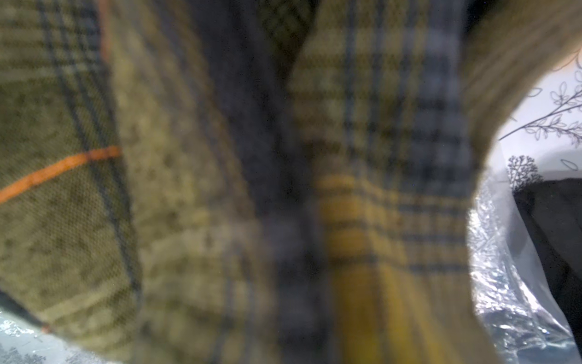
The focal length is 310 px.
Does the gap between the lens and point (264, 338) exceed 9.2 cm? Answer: Nope.
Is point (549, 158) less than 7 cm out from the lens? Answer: Nope.
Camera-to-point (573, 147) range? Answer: About 15.5 cm.
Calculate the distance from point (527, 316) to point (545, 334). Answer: It's about 1.4 cm.
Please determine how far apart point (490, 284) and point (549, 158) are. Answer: About 6.6 cm, straight-line.
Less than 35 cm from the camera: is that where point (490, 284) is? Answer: Yep.
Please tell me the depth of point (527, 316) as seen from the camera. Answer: Approximately 17.5 cm.
